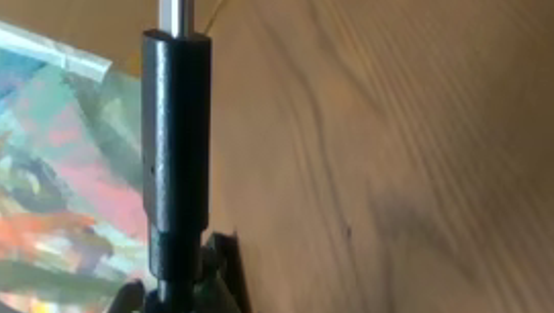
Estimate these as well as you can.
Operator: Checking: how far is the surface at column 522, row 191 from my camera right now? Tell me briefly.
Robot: Close to 36.1 cm.
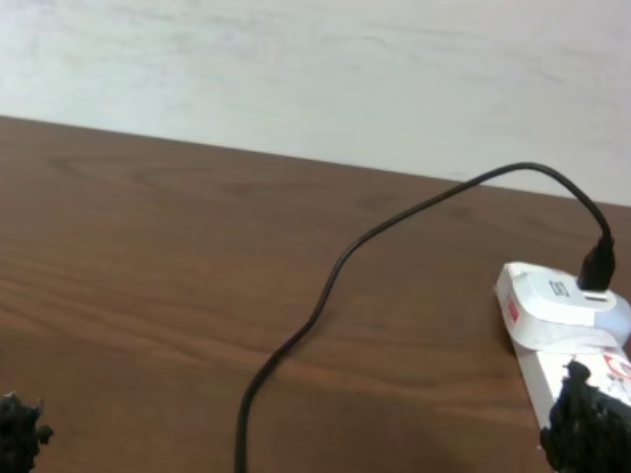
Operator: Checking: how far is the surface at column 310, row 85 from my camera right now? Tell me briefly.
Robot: Close to 57.6 cm.
